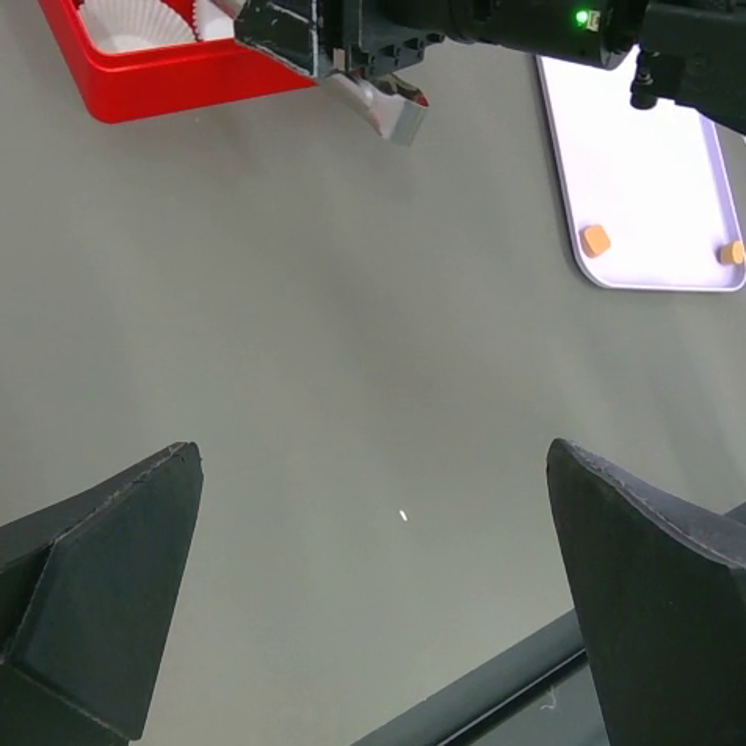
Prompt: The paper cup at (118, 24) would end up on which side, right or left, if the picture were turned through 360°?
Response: left

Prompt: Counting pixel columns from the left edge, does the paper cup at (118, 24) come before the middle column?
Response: yes

